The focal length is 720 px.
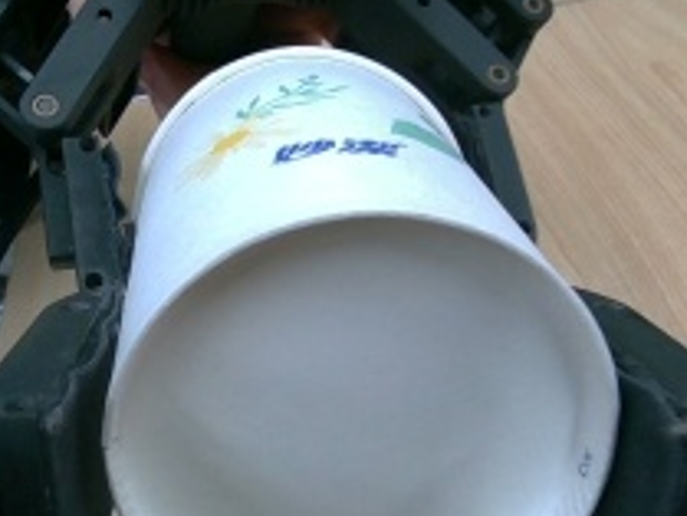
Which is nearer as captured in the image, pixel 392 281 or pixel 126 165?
pixel 392 281

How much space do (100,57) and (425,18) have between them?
0.221 feet

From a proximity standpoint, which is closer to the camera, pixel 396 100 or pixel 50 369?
pixel 50 369

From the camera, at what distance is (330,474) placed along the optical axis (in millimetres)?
75

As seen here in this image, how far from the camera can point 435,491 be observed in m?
0.077

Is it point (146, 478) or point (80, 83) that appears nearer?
point (146, 478)

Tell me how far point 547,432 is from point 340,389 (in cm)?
2.3

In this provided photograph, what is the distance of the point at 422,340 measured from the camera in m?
0.072

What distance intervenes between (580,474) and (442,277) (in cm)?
2.8

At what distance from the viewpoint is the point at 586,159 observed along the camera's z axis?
0.341 m

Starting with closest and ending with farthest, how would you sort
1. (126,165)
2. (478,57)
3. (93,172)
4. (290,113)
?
(290,113) → (93,172) → (478,57) → (126,165)

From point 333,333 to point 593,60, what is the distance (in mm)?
373

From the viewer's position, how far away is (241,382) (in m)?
0.071

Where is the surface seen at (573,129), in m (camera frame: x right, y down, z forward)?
(0.109, -0.061, 0.359)

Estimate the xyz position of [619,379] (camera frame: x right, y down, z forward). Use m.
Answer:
(0.030, 0.013, 0.080)

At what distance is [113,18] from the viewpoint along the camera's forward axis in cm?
13.9

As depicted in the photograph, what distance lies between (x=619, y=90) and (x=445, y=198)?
34.0 cm

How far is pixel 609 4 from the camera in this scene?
44.2 cm

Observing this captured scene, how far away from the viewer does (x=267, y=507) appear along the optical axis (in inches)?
2.94

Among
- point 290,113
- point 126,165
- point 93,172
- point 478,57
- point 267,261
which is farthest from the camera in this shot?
point 126,165

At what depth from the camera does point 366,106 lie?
0.091m

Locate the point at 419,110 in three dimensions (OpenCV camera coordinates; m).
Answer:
(0.011, -0.022, 0.111)
